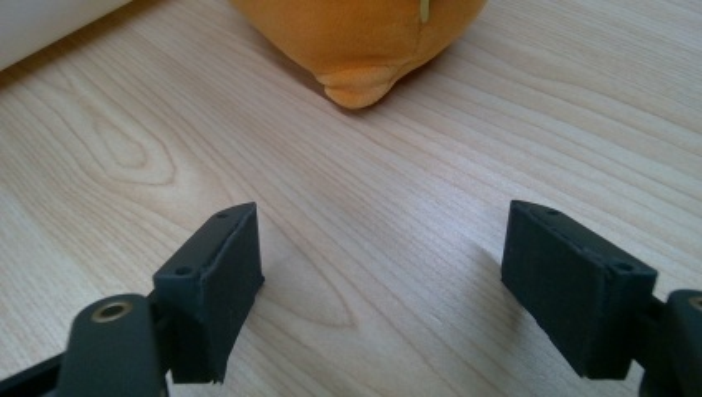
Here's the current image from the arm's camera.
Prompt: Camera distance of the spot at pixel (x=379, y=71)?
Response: Close to 4.7 in.

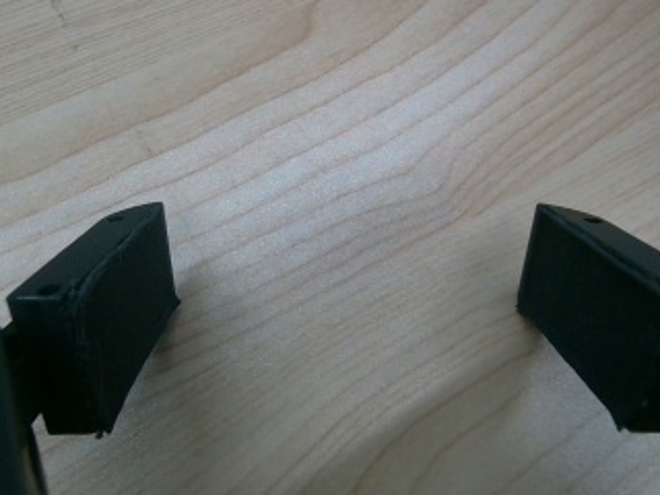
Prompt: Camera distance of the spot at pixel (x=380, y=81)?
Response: Close to 5.2 in.

